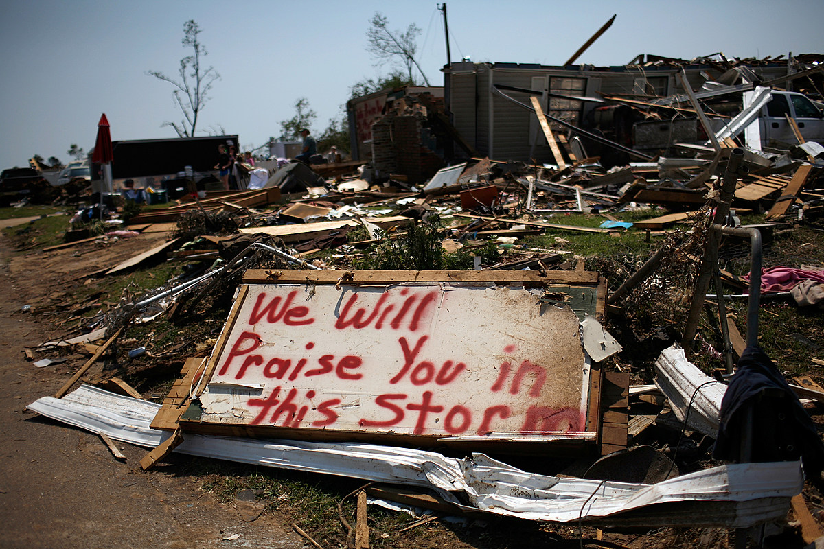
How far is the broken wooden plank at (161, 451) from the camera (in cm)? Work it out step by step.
Edges: (141, 468), (181, 433)
Real size ≈ 38.0 cm
Size in pixels = sqrt((181 - 141)^2 + (468 - 433)^2) = 53 px
Focal length ≈ 500 px
Distance = focal length * real size / size in pixels = 500 * 38.0 / 53 = 358.5 cm
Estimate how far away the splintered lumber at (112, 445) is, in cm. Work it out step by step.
Edges: (99, 432), (123, 461)
Real size ≈ 30.0 cm
Size in pixels = sqrt((123 - 99)^2 + (461 - 432)^2) = 38 px
Distance = focal length * real size / size in pixels = 500 * 30.0 / 38 = 394.7 cm
